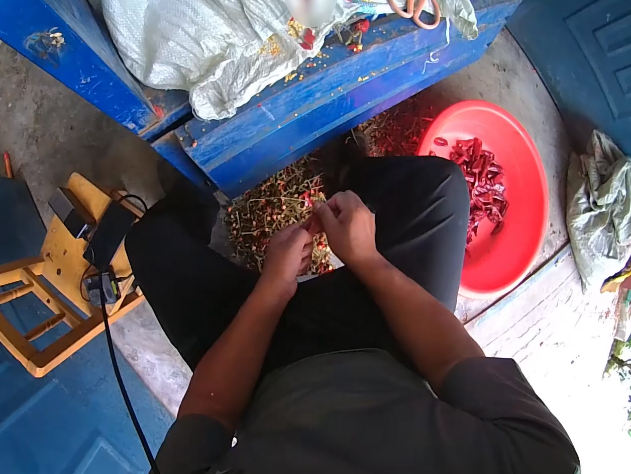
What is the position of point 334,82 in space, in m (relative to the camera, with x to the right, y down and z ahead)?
(0.035, -0.244, 0.448)

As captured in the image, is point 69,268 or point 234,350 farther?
point 69,268

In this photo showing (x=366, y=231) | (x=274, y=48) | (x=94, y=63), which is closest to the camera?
(x=94, y=63)

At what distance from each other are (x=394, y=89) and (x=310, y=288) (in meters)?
0.653

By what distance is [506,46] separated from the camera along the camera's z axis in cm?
113.2

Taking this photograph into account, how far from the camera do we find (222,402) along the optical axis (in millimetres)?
359

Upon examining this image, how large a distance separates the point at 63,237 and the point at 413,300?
770mm

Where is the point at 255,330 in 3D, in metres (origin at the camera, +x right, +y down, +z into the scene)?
(-0.083, 0.134, 0.420)

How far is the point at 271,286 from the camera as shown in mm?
436

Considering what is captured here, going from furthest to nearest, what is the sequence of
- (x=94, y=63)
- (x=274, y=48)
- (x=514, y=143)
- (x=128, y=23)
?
(x=514, y=143), (x=274, y=48), (x=128, y=23), (x=94, y=63)

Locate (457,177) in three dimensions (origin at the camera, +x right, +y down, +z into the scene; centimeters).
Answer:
(25.0, -10.1, 49.2)

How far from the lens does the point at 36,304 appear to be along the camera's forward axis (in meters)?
0.596

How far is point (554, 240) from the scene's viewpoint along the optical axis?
1.242 meters

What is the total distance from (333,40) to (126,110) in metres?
0.309

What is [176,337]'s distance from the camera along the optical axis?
0.437 meters

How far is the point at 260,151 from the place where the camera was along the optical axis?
0.522m

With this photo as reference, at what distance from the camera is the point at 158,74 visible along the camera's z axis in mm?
302

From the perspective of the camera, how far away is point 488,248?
1118mm

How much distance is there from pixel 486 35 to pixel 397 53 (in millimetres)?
404

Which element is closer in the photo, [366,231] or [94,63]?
[94,63]

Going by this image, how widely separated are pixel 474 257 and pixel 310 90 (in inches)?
38.73

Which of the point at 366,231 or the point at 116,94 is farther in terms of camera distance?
the point at 366,231

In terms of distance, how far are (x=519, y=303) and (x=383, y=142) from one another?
37.95 inches
